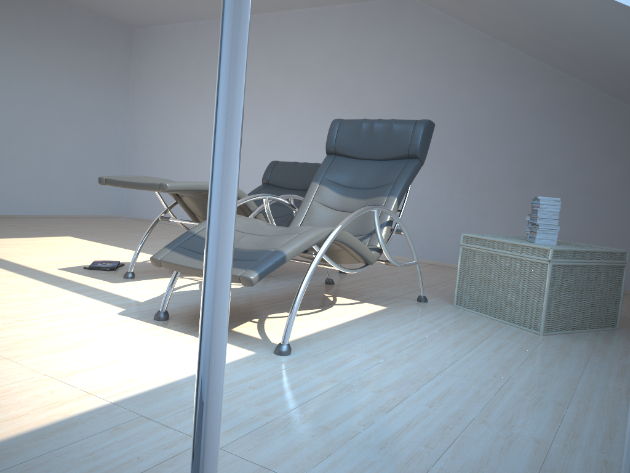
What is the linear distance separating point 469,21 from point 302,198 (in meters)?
2.80

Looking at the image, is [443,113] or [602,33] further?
[443,113]

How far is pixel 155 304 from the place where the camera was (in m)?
3.10

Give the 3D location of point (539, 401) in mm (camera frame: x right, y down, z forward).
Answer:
(854, 629, 2077)

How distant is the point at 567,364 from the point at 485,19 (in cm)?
341

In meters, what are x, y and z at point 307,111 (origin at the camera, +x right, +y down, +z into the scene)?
(-0.10, -1.57, 6.83)

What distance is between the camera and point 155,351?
228 cm

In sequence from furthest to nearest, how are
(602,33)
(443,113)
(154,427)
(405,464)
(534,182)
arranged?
(443,113), (534,182), (602,33), (154,427), (405,464)

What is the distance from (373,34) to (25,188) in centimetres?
495

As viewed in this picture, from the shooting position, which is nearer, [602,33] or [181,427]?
[181,427]

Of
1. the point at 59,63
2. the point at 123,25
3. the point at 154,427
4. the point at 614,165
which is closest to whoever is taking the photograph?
the point at 154,427

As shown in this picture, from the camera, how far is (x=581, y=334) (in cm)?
327

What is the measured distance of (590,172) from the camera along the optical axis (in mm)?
5190

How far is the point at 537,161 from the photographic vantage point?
5.44 m

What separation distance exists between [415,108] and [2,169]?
5.24 m

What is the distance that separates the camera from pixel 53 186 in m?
7.63

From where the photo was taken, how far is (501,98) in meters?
5.60

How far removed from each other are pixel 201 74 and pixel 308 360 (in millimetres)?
6302

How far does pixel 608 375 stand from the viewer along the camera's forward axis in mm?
2490

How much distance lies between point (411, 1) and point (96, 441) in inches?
229

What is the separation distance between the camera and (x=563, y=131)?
5.30 m

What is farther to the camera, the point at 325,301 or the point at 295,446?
the point at 325,301

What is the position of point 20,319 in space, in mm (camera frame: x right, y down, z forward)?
(-1387, 393, 2570)
